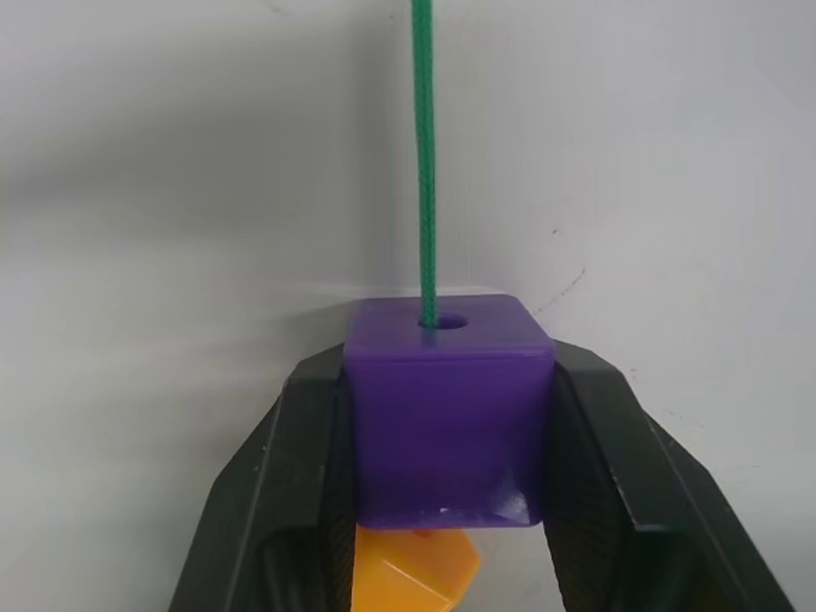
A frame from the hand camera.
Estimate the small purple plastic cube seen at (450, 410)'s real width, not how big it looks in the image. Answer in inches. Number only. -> 1.1
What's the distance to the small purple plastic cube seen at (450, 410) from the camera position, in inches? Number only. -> 3.0
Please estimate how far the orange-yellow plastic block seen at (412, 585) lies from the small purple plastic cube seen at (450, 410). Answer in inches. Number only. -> 1.6
